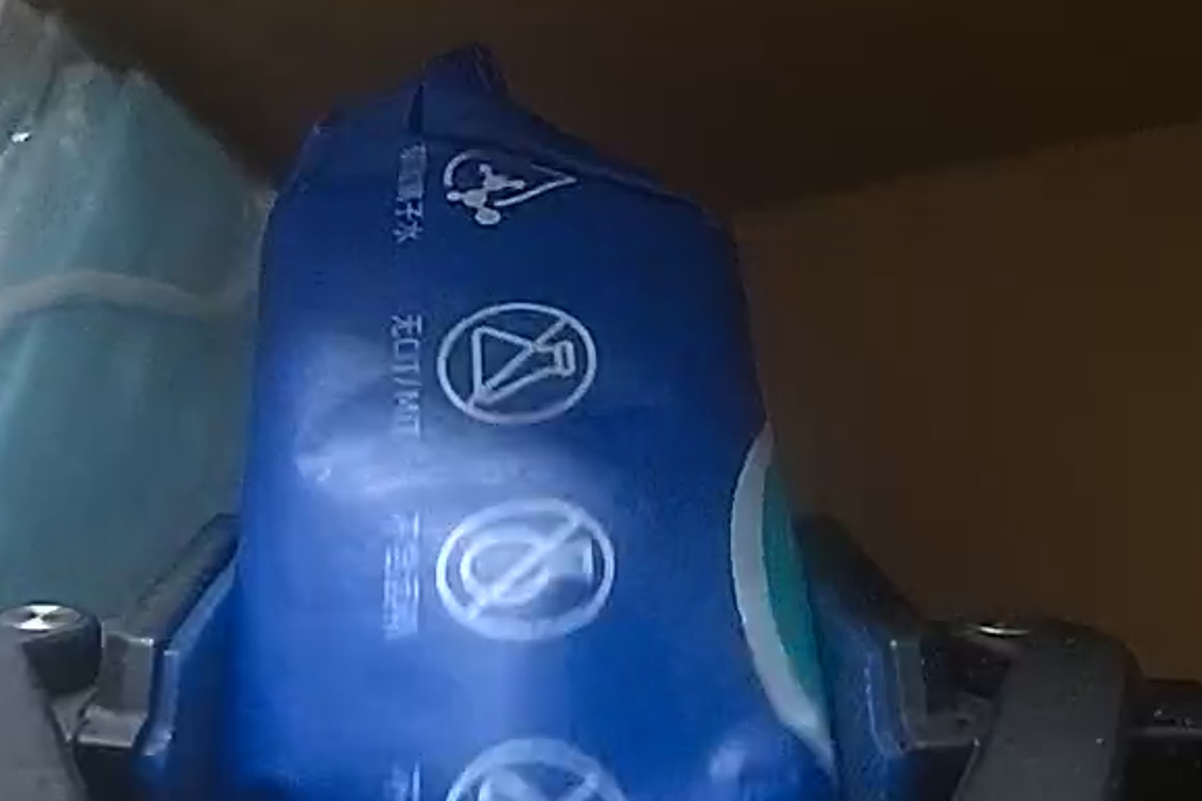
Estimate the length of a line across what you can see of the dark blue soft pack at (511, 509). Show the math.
Real size ~ 4.4 cm
Edges: (241, 509), (783, 509)
Size in pixels = 783 - 241 = 542 px
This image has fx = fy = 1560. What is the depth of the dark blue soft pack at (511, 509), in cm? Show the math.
Distance = focal length * real size / size in pixels = 1560 * 4.4 / 542 = 12.7 cm
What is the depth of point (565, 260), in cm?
13.9
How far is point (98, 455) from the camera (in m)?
0.18
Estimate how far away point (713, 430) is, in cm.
12.7
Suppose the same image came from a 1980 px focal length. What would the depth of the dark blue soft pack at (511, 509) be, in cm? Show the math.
Distance = focal length * real size / size in pixels = 1980 * 4.4 / 542 = 16.1 cm
